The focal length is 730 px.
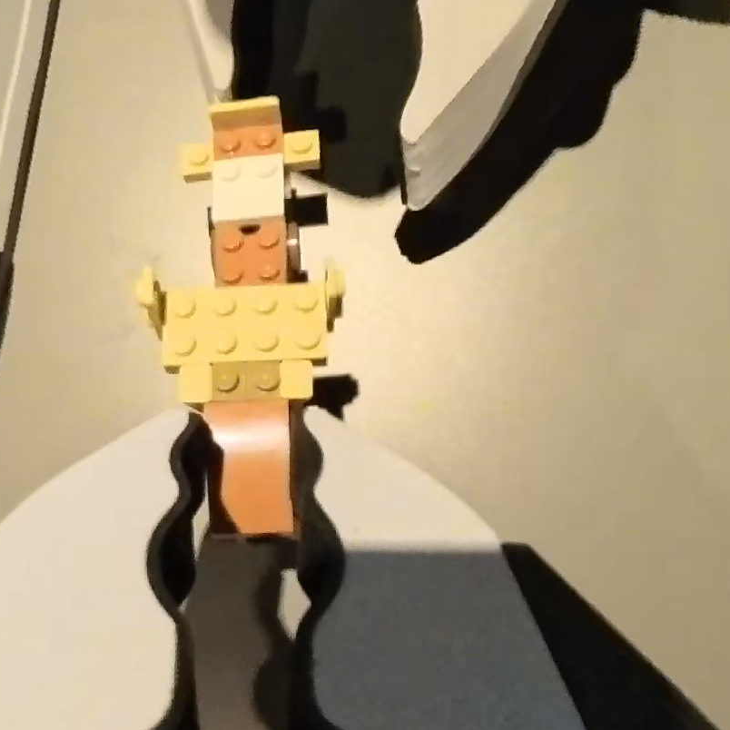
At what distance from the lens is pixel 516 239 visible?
202 mm

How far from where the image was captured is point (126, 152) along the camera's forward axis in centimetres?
20.3

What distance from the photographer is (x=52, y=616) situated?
0.074m

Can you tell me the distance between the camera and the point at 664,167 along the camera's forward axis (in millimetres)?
205

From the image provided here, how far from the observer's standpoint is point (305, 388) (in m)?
0.139
